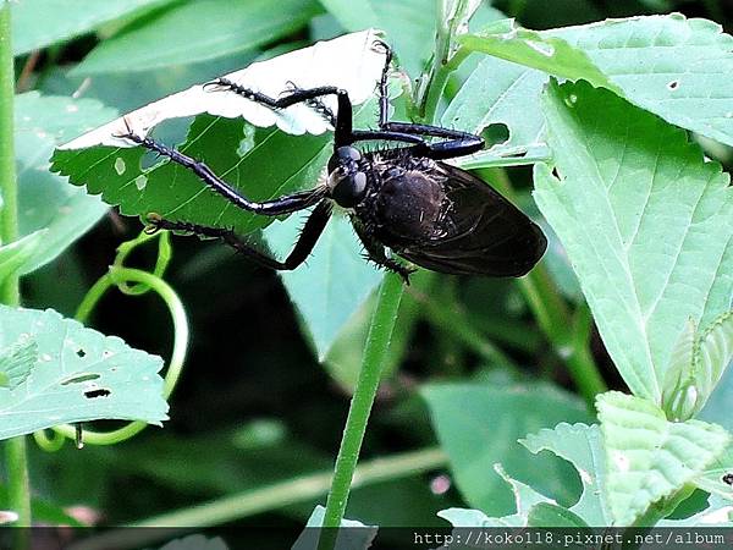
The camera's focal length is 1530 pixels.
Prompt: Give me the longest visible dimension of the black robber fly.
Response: 0.042 m

